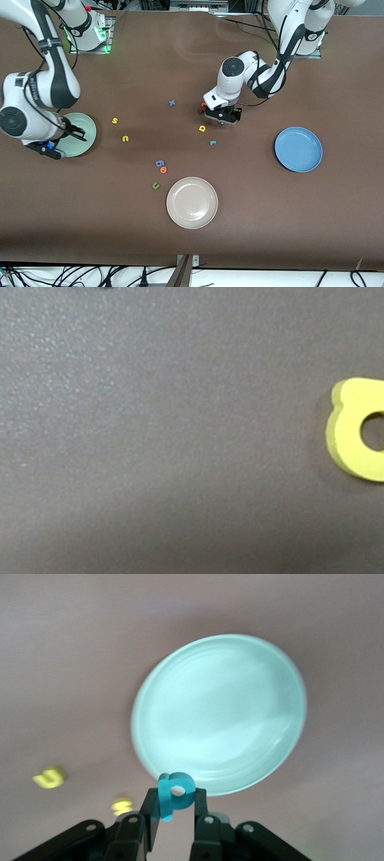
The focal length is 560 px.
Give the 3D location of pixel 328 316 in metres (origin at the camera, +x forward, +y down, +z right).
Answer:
(0.149, -0.029, 0.035)

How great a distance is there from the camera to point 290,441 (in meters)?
0.147

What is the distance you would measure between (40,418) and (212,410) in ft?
0.146

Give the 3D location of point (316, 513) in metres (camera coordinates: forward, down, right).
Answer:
(0.147, 0.022, 0.032)

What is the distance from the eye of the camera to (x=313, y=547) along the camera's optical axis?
5.78 inches

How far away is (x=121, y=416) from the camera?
0.475 feet

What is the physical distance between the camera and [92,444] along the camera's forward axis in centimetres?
14.4

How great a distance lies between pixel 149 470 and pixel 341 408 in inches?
1.98

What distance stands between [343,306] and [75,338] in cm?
6.9

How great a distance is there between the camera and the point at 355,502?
14.8 centimetres

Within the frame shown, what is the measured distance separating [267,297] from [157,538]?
68mm

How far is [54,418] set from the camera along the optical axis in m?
0.144

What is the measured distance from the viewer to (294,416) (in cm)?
14.8

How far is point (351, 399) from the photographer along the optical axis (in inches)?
5.58

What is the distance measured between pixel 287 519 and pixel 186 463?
0.099 feet

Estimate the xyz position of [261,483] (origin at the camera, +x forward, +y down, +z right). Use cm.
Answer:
(14.6, 1.4, 1.8)

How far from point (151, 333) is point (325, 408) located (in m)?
0.049

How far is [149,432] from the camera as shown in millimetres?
145
